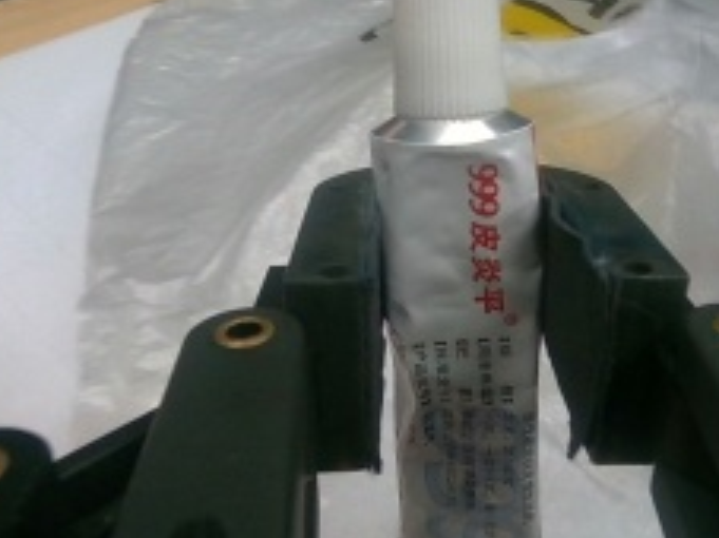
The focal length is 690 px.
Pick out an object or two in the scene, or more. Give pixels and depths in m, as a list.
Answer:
- ointment tube (457, 321): 0.097 m

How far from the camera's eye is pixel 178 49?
1.294 feet

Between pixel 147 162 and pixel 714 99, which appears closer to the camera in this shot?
pixel 147 162

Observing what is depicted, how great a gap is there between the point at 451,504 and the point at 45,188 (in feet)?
0.937

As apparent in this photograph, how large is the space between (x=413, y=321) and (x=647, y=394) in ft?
0.112

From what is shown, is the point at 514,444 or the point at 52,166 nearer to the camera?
the point at 514,444

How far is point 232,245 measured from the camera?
0.306 meters

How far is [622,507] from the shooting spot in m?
0.234

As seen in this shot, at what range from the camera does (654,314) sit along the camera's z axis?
73 millimetres

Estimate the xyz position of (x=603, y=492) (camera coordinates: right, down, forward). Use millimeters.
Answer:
(87, 80, 238)

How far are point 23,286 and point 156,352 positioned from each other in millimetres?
67

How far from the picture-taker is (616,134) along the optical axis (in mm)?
364

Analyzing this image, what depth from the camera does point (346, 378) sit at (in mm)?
81

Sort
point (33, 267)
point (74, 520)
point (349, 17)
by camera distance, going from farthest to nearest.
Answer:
point (349, 17), point (33, 267), point (74, 520)

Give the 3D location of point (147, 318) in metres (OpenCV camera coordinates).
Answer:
(-0.083, 0.020, 0.281)

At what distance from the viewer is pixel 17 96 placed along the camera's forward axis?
1.225 ft

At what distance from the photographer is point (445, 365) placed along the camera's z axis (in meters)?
0.099
